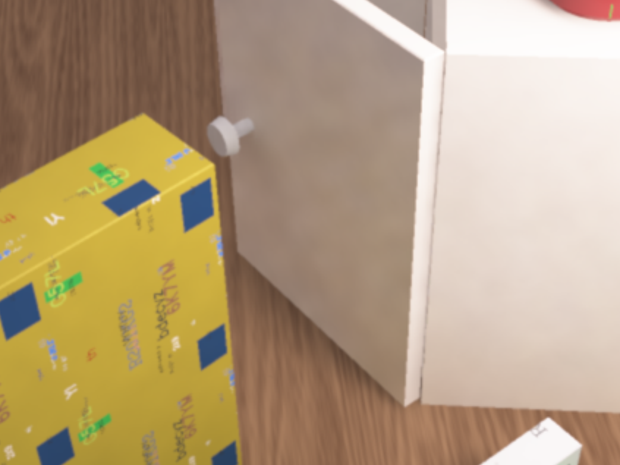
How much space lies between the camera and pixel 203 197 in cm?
61.8

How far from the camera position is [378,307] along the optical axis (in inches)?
32.49

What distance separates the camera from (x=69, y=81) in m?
1.15

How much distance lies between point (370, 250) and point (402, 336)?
63 mm

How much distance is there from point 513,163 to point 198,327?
0.20 m

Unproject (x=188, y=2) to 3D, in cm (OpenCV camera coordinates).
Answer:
(-12.2, -23.1, 124.8)

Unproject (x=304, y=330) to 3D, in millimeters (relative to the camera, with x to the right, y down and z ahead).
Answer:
(-4, 73, 917)

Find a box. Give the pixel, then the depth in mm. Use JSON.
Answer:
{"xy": [46, 361], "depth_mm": 597}

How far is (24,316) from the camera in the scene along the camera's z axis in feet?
1.87

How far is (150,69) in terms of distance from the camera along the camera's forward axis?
1164mm

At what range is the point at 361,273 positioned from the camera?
2.706 feet

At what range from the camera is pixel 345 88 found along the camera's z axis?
739 millimetres

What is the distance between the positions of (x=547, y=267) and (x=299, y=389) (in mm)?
209

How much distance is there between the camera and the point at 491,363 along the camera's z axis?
0.83m

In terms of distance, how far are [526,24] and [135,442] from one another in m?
0.32
